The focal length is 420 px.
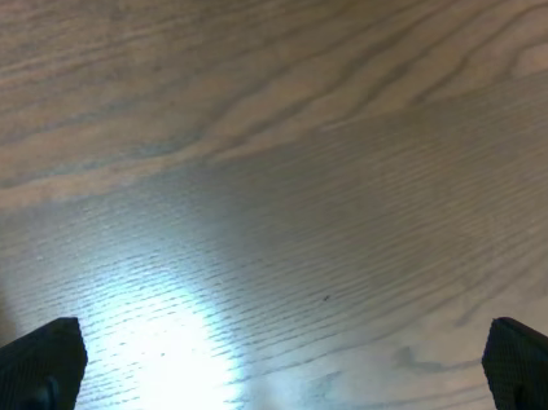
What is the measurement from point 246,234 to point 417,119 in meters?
0.144

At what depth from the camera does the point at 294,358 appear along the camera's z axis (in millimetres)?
314

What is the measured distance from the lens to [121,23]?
249 mm

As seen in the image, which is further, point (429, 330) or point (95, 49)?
point (429, 330)

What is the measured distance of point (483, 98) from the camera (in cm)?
29.6

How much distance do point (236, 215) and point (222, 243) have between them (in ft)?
0.072

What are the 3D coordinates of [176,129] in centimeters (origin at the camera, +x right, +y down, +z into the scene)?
(-6.2, -4.8, 26.7)

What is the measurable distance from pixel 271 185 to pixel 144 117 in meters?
0.092

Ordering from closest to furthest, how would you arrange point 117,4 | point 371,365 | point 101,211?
1. point 117,4
2. point 101,211
3. point 371,365

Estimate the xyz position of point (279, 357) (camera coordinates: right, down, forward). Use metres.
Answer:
(0.004, 0.113, 0.312)

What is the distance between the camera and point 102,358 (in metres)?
0.291

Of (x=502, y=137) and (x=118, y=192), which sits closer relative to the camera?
(x=118, y=192)

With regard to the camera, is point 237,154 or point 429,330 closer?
point 237,154

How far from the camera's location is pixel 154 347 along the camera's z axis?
29.5 centimetres

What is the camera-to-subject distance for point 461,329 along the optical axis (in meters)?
0.333

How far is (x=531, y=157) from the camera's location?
0.312m

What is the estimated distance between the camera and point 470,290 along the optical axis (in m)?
0.327

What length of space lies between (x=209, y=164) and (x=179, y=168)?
0.063 ft

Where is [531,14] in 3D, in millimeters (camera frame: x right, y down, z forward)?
(182, -134, 288)

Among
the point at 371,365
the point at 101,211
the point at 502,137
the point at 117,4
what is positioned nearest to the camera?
the point at 117,4

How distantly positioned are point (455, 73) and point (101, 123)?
0.238m

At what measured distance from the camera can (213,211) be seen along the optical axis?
282 millimetres

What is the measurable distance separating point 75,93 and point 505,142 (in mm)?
296
